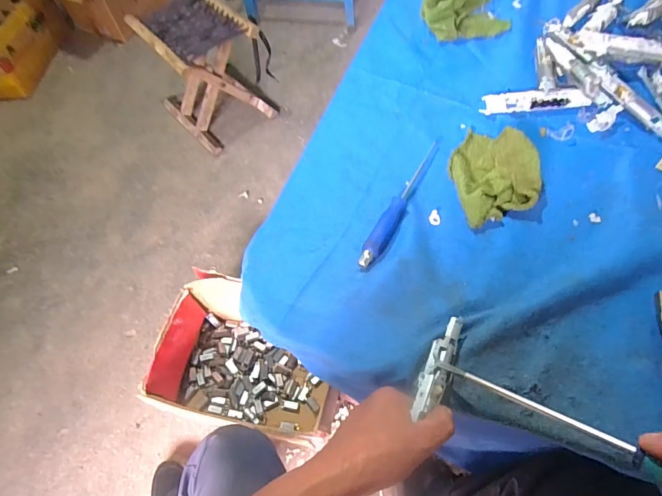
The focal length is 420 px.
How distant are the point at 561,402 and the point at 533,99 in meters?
0.362

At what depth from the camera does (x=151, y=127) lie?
4.840 feet

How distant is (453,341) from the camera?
0.363 meters

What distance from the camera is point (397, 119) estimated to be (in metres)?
0.548

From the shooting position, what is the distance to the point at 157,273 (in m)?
1.190

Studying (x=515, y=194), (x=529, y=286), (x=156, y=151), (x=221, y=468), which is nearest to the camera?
(x=529, y=286)

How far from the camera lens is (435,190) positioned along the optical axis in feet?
1.552

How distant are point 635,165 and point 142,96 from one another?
154.4 cm

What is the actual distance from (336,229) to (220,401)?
0.682 metres

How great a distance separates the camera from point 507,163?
457 mm

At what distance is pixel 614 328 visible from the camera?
0.379 meters

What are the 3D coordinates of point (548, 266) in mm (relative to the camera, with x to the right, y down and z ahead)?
(218, 19, 413)

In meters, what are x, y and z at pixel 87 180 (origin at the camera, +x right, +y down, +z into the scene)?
(-0.785, -0.210, 1.377)

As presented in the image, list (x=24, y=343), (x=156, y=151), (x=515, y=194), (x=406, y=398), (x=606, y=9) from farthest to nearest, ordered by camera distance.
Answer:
(x=156, y=151) → (x=24, y=343) → (x=606, y=9) → (x=515, y=194) → (x=406, y=398)

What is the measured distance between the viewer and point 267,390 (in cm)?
96.4

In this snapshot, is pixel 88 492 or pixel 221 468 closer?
pixel 221 468

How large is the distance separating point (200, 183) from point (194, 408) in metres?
0.711

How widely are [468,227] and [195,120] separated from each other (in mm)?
1259

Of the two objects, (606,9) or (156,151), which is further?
(156,151)

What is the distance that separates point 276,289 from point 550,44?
47.7cm

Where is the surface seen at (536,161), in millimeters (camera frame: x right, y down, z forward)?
(215, -89, 445)

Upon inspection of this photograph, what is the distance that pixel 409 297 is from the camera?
0.405 metres

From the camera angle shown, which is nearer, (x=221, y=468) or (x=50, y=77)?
(x=221, y=468)
